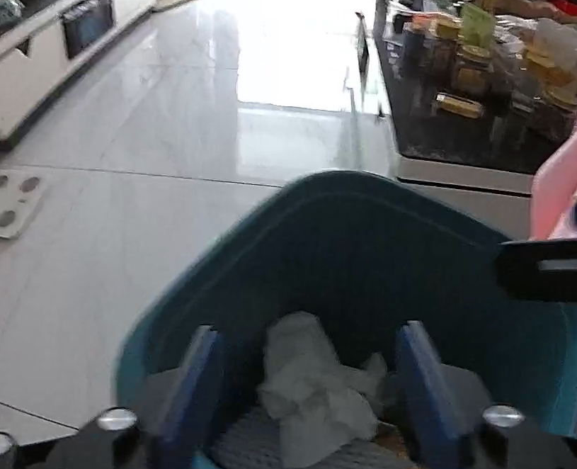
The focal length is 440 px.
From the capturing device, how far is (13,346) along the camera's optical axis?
84.0cm

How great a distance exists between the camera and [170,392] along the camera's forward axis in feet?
0.286

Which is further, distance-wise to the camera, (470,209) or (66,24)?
(66,24)

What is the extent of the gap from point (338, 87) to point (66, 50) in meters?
1.228

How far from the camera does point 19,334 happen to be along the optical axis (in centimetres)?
86.5

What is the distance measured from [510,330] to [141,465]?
0.213m

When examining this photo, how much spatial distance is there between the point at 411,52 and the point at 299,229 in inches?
38.00

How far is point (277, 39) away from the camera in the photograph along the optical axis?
221.4 cm

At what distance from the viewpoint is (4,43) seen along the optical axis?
121.0 cm

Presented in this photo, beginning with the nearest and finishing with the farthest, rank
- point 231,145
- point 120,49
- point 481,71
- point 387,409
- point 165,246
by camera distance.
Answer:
1. point 387,409
2. point 481,71
3. point 165,246
4. point 231,145
5. point 120,49

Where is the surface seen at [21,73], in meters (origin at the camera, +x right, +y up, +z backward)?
(-1.028, 0.604, -1.356)

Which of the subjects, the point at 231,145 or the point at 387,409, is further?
the point at 231,145

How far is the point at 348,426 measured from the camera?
235mm

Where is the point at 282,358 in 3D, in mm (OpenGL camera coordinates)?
(-4, -75, -259)

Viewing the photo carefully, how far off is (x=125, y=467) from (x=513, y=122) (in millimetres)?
1003

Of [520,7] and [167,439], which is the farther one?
[520,7]

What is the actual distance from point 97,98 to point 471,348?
1816 millimetres

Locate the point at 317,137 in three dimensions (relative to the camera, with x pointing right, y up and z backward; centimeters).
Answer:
(10.2, 34.3, -152.1)

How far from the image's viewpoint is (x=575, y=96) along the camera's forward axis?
2.875ft

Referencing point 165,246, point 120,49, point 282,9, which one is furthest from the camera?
point 282,9

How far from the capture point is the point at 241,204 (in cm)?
124.0

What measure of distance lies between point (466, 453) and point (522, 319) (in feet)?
0.574

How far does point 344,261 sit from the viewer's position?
0.260 meters
